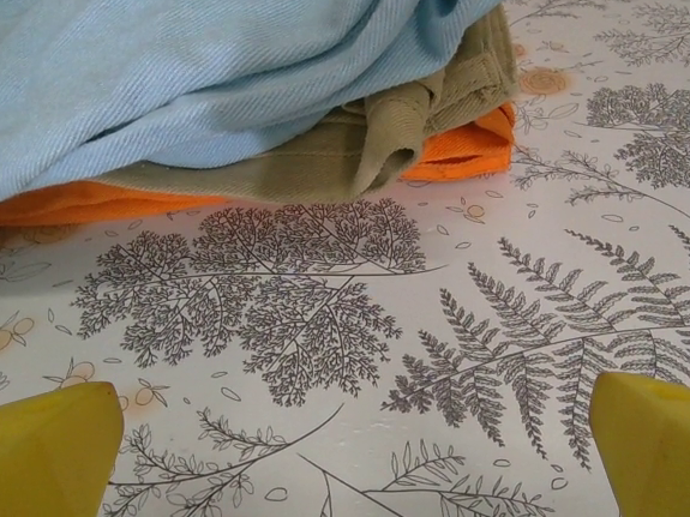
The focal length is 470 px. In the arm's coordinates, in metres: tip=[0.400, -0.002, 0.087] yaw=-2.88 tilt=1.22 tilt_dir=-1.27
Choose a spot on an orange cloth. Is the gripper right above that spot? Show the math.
Orange cloth: at (471, 146)
Where the gripper would land: (372, 495)
Offset right in the picture ≈ 0.051 m
Offset up in the picture ≈ 0.130 m
Picture right, in the arm's axes = (cos(yaw), sin(yaw)) = (cos(-2.88), sin(-2.88)) = (-0.966, -0.259)
Picture up, in the arm's axes = (-sin(yaw), cos(yaw)) = (0.259, -0.966)
Move = offset right · picture right + offset up · picture up = 0.051 · (-0.966, -0.259) + 0.130 · (0.259, -0.966) = (-0.016, -0.139) m
Goal = tip + move = (0.400, -0.002) + (-0.016, -0.139) = (0.384, -0.141) m
Distance to move = √((-0.016)² + (-0.139)²) = 0.140 m
Lined up (within 0.02 m)? 0.140 ≥ 0.02, so no
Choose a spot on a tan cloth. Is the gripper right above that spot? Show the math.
Tan cloth: at (351, 139)
Where the gripper would land: (372, 495)
Offset right in the picture ≈ 0.000 m
Offset up in the picture ≈ 0.107 m
Picture right, in the arm's axes = (cos(yaw), sin(yaw)) = (cos(-2.88), sin(-2.88)) = (-0.966, -0.259)
Picture up, in the arm's axes = (-sin(yaw), cos(yaw)) = (0.259, -0.966)
Move = offset right · picture right + offset up · picture up = 0.000 · (-0.966, -0.259) + 0.107 · (0.259, -0.966) = (0.028, -0.103) m
Goal = tip + move = (0.400, -0.002) + (0.028, -0.103) = (0.428, -0.105) m
Distance to move = √(0.028² + (-0.103)²) = 0.107 m
Lined up (within 0.02 m)? 0.107 ≥ 0.02, so no
